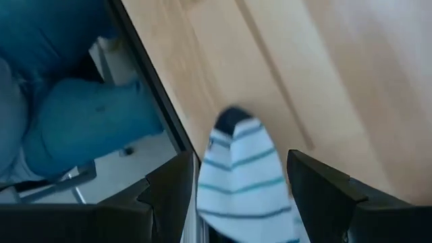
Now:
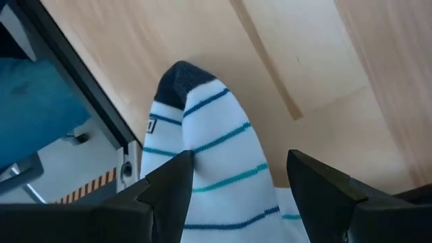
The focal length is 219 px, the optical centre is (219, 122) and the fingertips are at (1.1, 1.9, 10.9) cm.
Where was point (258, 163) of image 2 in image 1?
[277, 175]
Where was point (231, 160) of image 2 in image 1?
[261, 172]
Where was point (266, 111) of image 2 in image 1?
[289, 142]
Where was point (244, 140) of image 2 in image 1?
[270, 159]
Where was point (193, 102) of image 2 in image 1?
[238, 131]
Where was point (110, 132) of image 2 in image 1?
[177, 142]
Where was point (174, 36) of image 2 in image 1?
[230, 86]
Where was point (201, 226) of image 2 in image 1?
[237, 217]
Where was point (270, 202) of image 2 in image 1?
[285, 203]
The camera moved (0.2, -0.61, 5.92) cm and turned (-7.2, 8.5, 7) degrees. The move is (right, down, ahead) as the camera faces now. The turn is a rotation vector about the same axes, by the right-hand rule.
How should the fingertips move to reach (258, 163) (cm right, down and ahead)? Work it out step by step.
In image 1: (277, 175)
Lens distortion: small
With the camera's turn undone = (277, 175) rotated by (7.2, -8.5, -7) degrees = (247, 140)
Disparity in y = 140 - 163 = -23 px
Pixels from centre = 140 - 122 = 18 px
Depth = (focal length * move down - pixels from centre * move ahead) / disparity = (219 * (-0.61) - 18 * 5.92) / (-23) = (-133.59 - 106.56) / (-23) = -240.15 / (-23) = 10.4 cm
Right of the camera = (x - centre x) * depth / focal length = (258 - 219) * 10.4 / 219 = 1.9 cm
Down from the camera = (y - centre y) * depth / focal length = (163 - 122) * 10.4 / 219 = 1.9 cm
Offset = (right, down, depth) - fingertips = (1.9, 1.9, 10.4) - (1.1, 1.9, 10.9) = (0.8, 0.0, -0.5) cm
Between the fingers? yes
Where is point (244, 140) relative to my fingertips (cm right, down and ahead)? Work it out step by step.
In image 1: (270, 159)
Lens distortion: small
With the camera's turn undone = (270, 159) rotated by (7.2, -8.5, -7) degrees = (239, 126)
Disparity in y = 126 - 140 = -14 px
Pixels from centre = 126 - 122 = 4 px
Depth = (focal length * move down - pixels from centre * move ahead) / disparity = (219 * (-0.61) - 4 * 5.92) / (-14) = (-133.59 - 23.68) / (-14) = -157.27 / (-14) = 11.2 cm
Right of the camera = (x - centre x) * depth / focal length = (244 - 219) * 11.2 / 219 = 1.3 cm
Down from the camera = (y - centre y) * depth / focal length = (140 - 122) * 11.2 / 219 = 0.9 cm
Offset = (right, down, depth) - fingertips = (1.3, 0.9, 11.2) - (1.1, 1.9, 10.9) = (0.2, -1.0, 0.3) cm
Between the fingers? maybe
